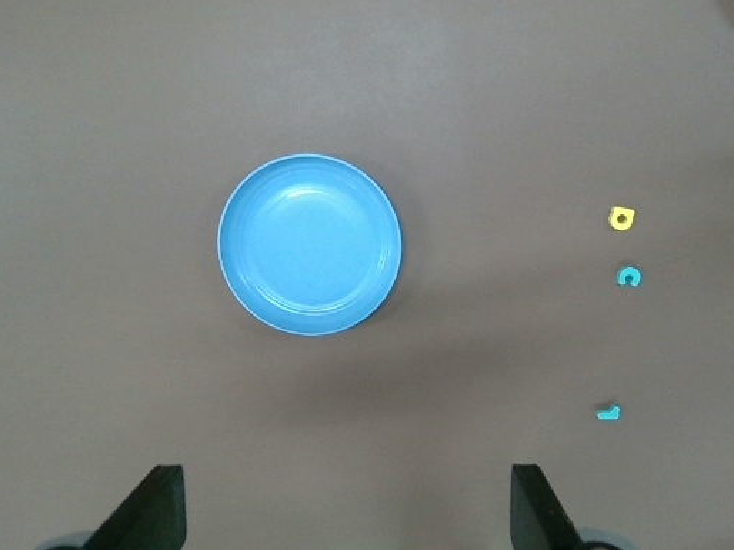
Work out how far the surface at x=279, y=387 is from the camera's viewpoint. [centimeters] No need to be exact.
66 centimeters
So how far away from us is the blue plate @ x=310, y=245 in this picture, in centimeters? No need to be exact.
62 centimeters
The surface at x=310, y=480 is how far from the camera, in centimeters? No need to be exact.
68 centimeters
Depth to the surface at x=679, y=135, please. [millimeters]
587 millimeters
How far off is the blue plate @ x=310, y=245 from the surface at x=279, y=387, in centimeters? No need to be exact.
18 centimeters
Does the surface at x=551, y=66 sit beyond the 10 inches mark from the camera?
yes
